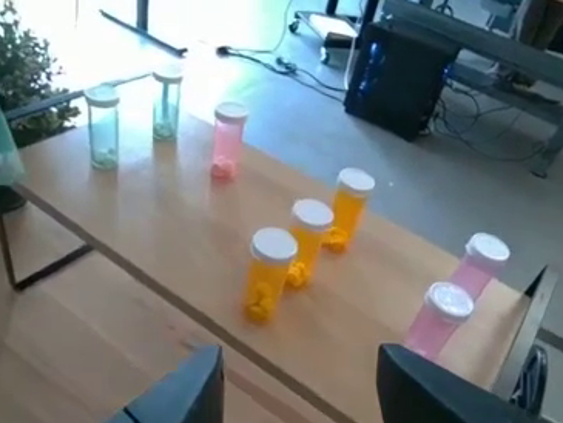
Question: What's the planar correction from the current tool axis to the pink white-capped medicine bottle @ <232, 113>?
Answer: 34 millimeters to the left, 40 millimeters up

Question: How far do I need to slide sideways to line up with the white cap @ <273, 244>?
Answer: 3 millimeters to the left

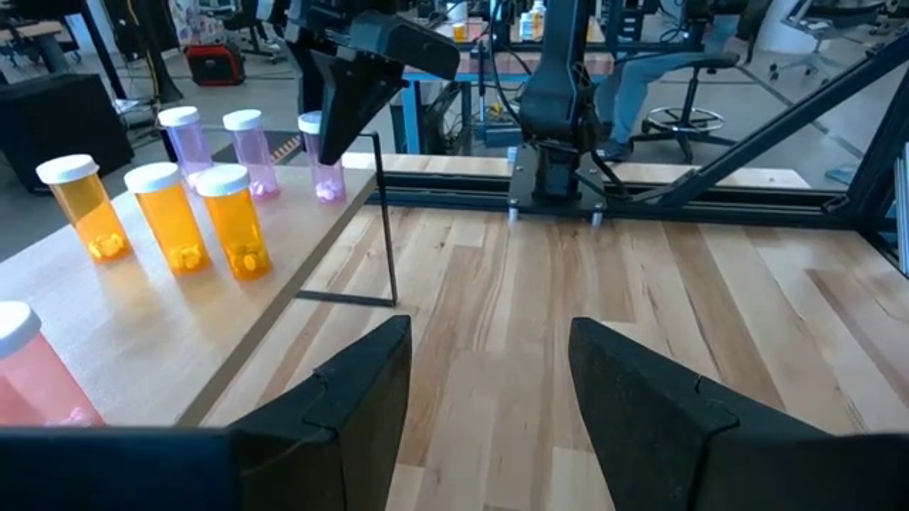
Question: What's the planar correction from the current tool axis to the pink white-capped medicine bottle @ <245, 119>?
Answer: 162 millimeters to the left, 38 millimeters up

Question: How far do I need to slide sideways to line up with the white cap @ <64, 169>?
Answer: 234 millimeters to the left

